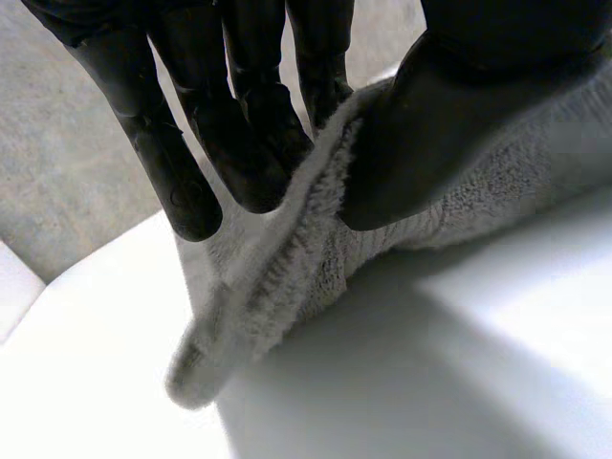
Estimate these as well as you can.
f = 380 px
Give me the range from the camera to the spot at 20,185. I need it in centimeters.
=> It's roughly 59.4 centimeters from the lens.
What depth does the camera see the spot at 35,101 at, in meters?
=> Close to 0.561 meters.
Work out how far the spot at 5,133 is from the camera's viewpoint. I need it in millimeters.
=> Estimated at 563 millimeters.
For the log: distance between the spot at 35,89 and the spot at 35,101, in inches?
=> ~0.7 inches
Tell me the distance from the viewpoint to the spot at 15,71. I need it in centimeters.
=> The spot at 15,71 sits about 54.0 centimeters away.
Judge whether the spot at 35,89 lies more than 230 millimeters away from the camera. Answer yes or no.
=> Yes
